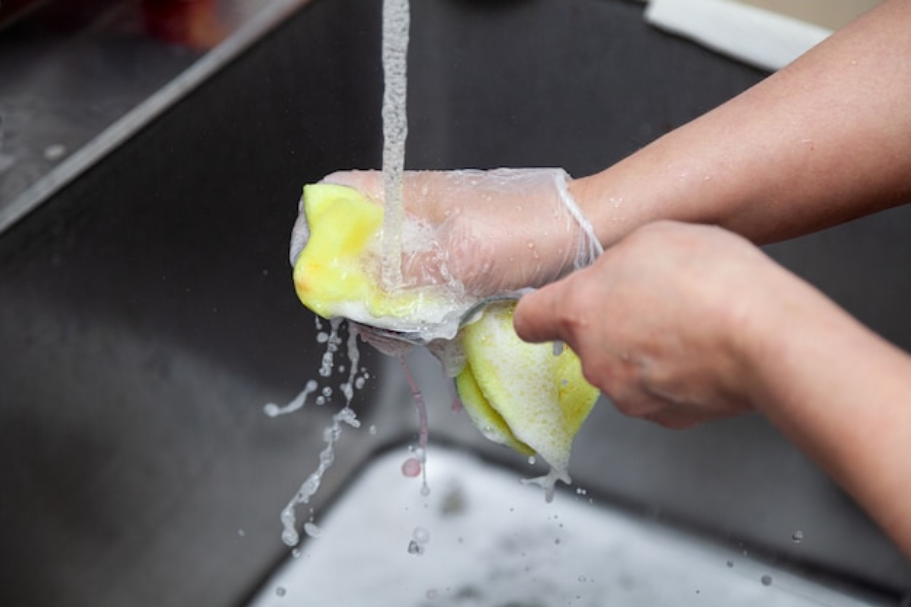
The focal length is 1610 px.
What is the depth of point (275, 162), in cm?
116.4
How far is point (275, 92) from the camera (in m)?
1.140
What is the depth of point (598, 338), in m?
0.829
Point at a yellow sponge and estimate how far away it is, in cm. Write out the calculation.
Location: (489, 344)
Edge pixels: (306, 216), (574, 434)
Apparent size = √((574 - 306)² + (434 - 216)²) = 345 px
Real size ≈ 21.0 cm
Distance = focal length × real size / apparent size = 1610 × 21.0 / 345 = 98.0 cm
